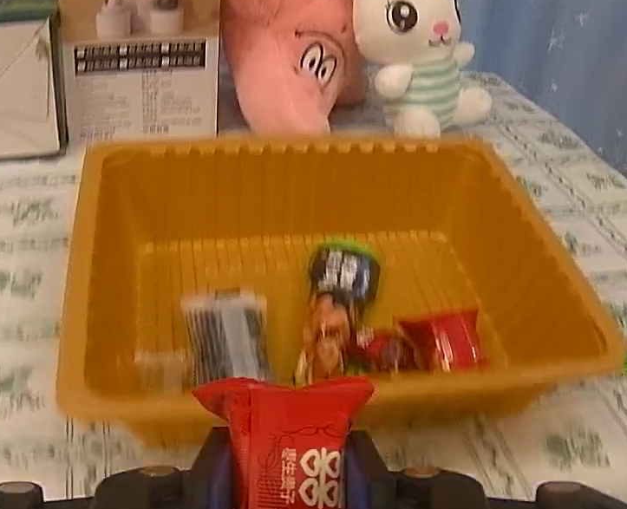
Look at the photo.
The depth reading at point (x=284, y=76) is five hundred twenty-three millimetres.
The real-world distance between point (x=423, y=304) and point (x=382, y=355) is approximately eighty-one millimetres.
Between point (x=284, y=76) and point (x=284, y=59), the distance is eighteen millimetres.
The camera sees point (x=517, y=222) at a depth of three hundred eighty-two millimetres.
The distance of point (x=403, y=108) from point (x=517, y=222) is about two hundred five millimetres.
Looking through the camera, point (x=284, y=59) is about five hundred twenty-eight millimetres away.
